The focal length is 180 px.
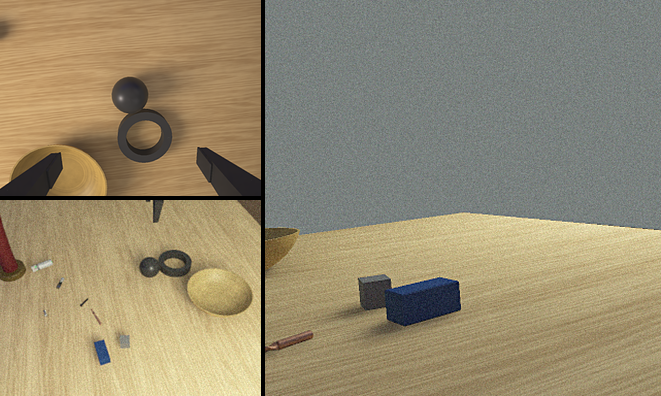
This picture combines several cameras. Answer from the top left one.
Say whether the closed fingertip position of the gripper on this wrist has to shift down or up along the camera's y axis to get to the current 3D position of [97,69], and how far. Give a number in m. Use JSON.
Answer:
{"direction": "up", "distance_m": 0.095}

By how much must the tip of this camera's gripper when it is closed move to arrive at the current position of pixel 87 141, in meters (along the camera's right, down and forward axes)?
(-0.091, 0.053, 0.256)

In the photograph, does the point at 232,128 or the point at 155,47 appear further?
the point at 232,128

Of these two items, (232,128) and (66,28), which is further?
(232,128)

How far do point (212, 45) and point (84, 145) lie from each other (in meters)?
0.327

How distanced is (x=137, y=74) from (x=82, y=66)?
10.6 cm

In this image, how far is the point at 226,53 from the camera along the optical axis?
343mm

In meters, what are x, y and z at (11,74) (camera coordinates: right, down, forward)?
(-0.223, -0.045, 0.331)

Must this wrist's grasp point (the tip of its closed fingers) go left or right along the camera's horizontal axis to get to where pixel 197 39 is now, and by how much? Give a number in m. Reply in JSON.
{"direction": "right", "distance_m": 0.128}

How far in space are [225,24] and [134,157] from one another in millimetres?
313

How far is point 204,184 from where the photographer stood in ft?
1.355

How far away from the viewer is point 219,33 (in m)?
0.334

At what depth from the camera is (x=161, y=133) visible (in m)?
0.375

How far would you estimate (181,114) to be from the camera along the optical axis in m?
0.368

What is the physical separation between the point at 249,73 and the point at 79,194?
0.443 meters

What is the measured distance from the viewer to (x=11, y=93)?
339 mm

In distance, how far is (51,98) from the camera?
34.6 centimetres

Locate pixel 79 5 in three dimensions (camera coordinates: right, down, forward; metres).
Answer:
(-0.089, -0.163, 0.309)

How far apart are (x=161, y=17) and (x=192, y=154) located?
0.967 feet

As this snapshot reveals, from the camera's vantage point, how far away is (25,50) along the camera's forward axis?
0.322m

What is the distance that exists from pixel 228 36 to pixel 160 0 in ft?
0.484

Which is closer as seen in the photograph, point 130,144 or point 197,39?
point 197,39

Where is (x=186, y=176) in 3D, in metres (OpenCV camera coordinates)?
(0.130, 0.180, 0.405)

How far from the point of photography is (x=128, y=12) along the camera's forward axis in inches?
12.46

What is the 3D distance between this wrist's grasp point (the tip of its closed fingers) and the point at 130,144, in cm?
26.9
